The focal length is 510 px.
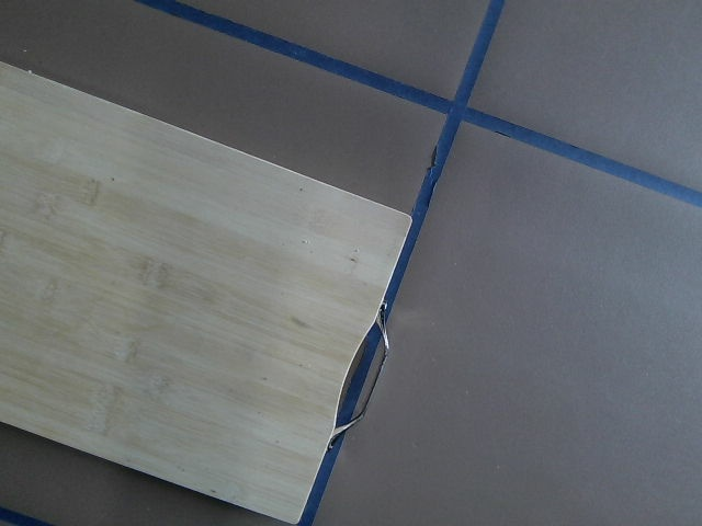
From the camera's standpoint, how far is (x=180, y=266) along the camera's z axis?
1.187ft

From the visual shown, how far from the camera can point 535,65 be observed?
0.37 metres

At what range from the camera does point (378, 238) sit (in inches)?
14.38

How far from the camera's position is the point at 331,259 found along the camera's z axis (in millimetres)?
365

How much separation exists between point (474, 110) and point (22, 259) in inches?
13.42

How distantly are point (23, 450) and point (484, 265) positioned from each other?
0.37 meters

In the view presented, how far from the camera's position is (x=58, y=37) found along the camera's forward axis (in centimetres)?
36.0

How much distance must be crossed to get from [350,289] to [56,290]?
20.9 cm

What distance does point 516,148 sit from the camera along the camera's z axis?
0.37m

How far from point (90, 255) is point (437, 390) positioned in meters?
0.27

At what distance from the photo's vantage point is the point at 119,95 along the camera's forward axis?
1.190ft

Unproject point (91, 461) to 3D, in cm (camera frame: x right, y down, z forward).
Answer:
(-19.2, 14.8, 37.4)

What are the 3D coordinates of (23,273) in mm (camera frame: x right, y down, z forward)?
(-233, 9, 359)

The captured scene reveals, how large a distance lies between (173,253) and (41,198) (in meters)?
0.10

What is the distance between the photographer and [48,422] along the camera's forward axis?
1.205 feet

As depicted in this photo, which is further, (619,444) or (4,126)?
(619,444)

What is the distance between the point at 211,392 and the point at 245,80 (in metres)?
0.23

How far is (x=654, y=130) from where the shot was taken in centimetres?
37.4

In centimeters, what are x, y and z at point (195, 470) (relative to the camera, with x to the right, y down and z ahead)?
(-11.5, 15.4, 37.2)
